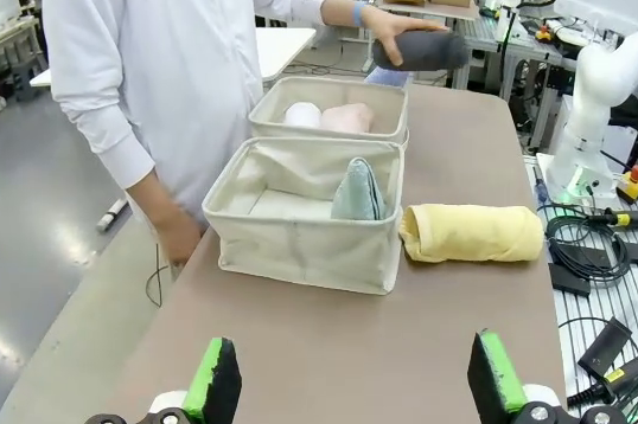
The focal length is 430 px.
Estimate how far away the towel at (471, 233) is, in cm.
69.1
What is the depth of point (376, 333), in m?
0.583
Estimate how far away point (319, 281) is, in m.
0.637
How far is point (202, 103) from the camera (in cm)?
72.0
